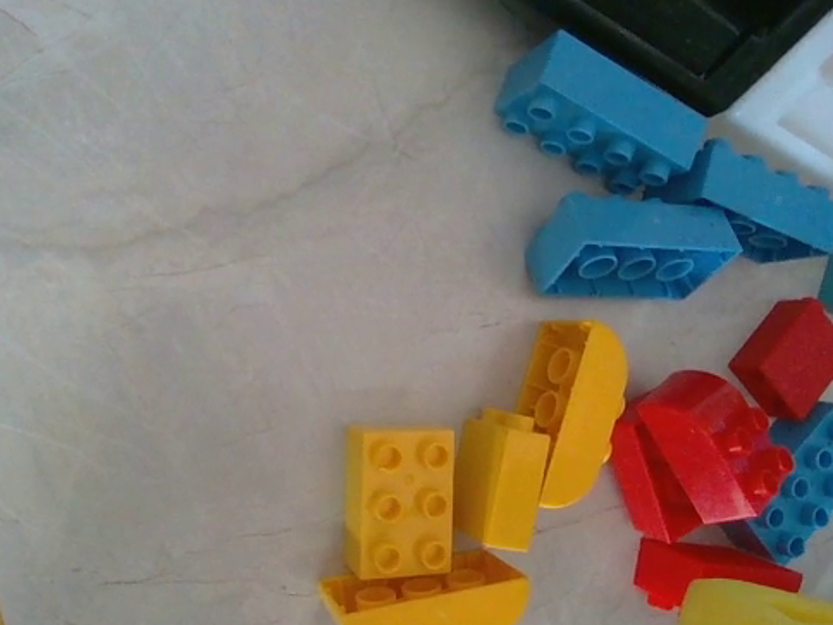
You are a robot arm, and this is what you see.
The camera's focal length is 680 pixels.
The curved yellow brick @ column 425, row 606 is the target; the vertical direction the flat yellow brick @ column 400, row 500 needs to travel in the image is down.
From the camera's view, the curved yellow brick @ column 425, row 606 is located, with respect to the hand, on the right.
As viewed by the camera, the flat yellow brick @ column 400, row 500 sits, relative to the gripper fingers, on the right.
